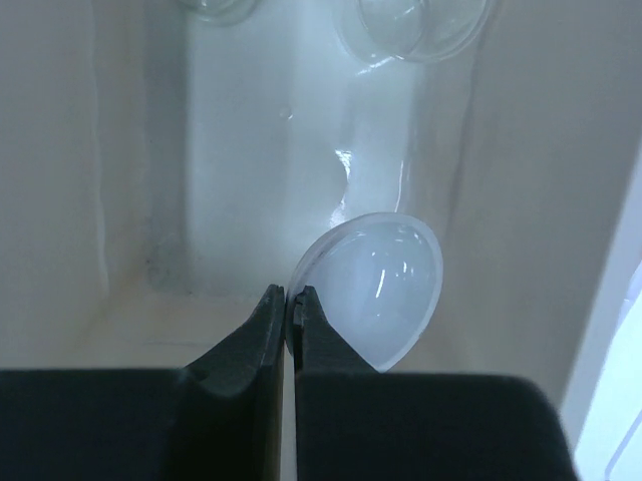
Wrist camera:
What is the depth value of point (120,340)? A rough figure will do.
about 0.22 m
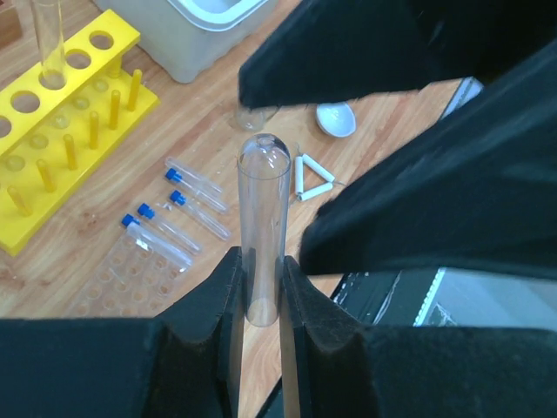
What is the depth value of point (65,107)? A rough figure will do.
about 0.40 m
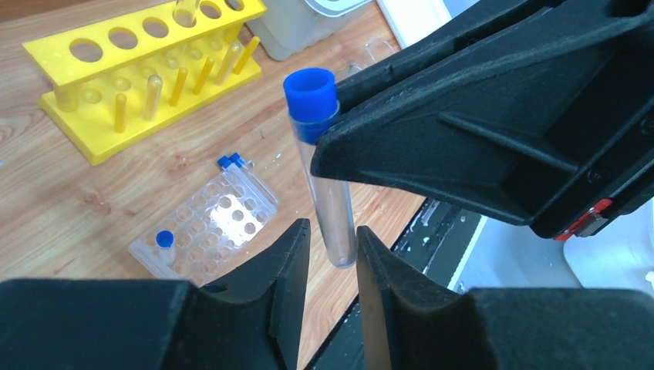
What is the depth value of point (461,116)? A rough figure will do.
about 0.09 m
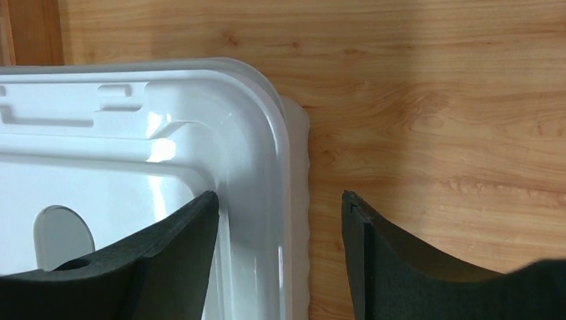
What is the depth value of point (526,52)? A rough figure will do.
about 0.23 m
